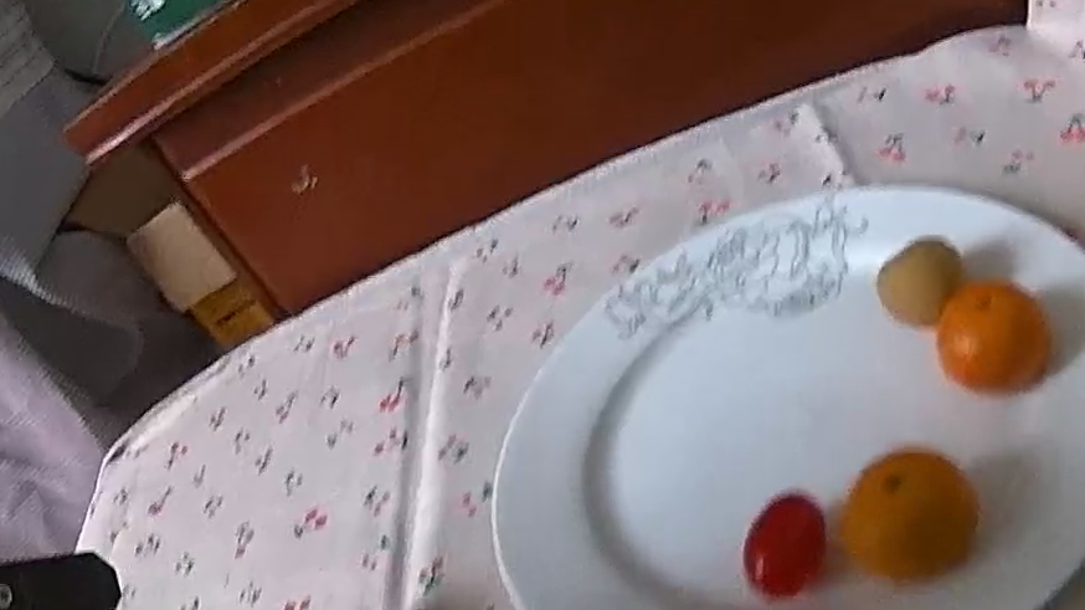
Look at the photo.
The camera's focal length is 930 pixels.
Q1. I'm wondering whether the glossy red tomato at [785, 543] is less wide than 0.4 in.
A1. no

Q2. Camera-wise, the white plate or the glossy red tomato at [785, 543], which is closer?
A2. Going with the glossy red tomato.

